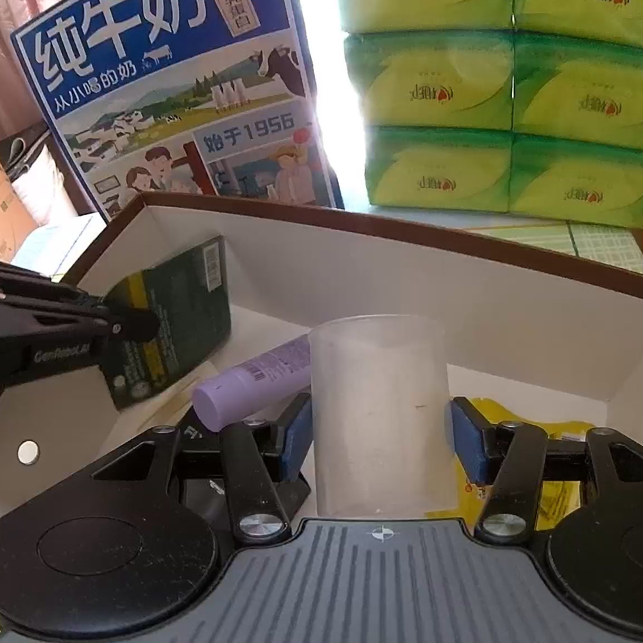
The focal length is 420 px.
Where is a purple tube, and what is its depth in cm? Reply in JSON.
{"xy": [227, 398], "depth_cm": 21.0}
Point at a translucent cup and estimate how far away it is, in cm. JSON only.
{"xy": [381, 423], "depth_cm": 12.1}
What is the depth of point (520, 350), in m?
0.234
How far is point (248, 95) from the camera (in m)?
0.281
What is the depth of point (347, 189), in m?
0.391
